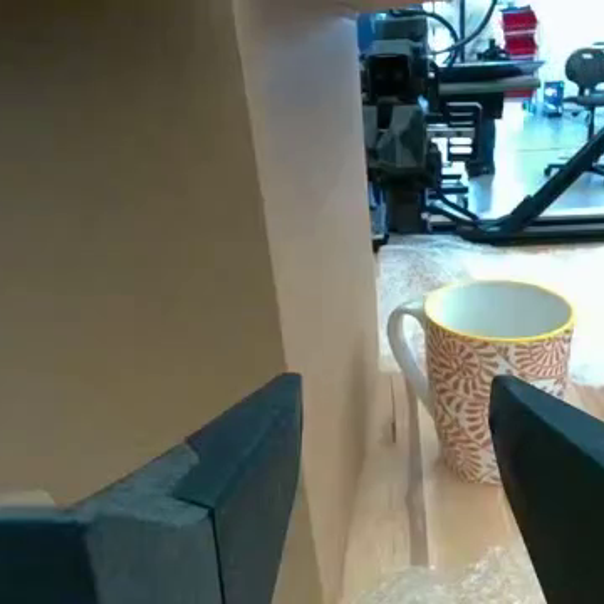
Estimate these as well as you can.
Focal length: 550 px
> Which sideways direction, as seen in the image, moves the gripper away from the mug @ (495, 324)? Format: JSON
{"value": "left"}
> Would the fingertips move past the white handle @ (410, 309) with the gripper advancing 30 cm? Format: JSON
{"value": true}
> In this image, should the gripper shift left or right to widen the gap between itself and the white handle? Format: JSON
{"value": "left"}
